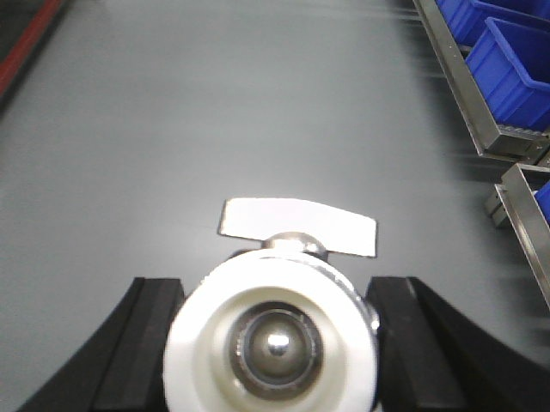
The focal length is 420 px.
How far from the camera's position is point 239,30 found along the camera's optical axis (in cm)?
214.5

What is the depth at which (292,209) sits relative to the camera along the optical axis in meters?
0.235

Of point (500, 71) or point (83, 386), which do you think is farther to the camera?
point (500, 71)

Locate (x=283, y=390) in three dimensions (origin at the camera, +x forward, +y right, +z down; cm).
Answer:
(9.9, 0.2, 4.6)

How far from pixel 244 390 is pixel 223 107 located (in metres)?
1.714

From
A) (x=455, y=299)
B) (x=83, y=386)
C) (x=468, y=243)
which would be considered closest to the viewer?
(x=83, y=386)

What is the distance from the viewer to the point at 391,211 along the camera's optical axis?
149.1 centimetres

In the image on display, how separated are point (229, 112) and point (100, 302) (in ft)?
2.928

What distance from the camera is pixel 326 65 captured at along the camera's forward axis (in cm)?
202.7

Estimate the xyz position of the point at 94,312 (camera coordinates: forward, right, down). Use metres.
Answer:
(1.159, -0.486, 0.326)

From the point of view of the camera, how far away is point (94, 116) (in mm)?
1642

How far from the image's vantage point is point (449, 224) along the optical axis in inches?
57.99

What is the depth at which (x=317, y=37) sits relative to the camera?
2180mm

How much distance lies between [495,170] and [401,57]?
0.777 metres

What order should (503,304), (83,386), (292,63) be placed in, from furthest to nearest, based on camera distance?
(292,63) → (503,304) → (83,386)

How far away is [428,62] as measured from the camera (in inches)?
84.33

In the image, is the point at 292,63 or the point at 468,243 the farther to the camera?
the point at 292,63

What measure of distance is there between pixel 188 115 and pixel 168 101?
0.387 ft

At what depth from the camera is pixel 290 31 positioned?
2189 millimetres

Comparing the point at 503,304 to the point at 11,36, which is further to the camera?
the point at 11,36

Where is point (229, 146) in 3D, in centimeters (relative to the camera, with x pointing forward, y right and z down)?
(161.8, -17.0, -17.4)

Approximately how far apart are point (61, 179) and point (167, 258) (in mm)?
482

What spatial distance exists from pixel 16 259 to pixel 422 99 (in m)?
1.697
